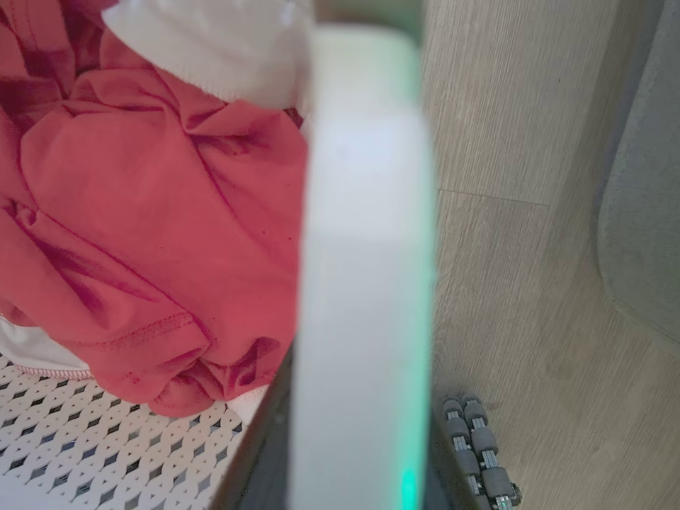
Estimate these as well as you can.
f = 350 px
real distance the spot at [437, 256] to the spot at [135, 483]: 544 mm
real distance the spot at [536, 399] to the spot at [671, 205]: 305 mm
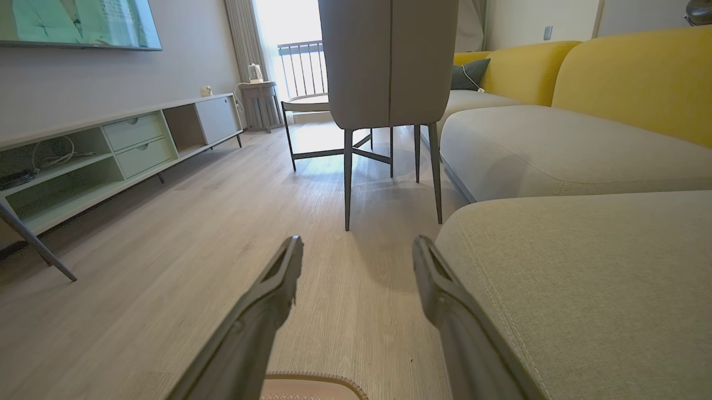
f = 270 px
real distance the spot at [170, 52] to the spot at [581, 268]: 3055 mm
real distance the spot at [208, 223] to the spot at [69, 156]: 809 mm
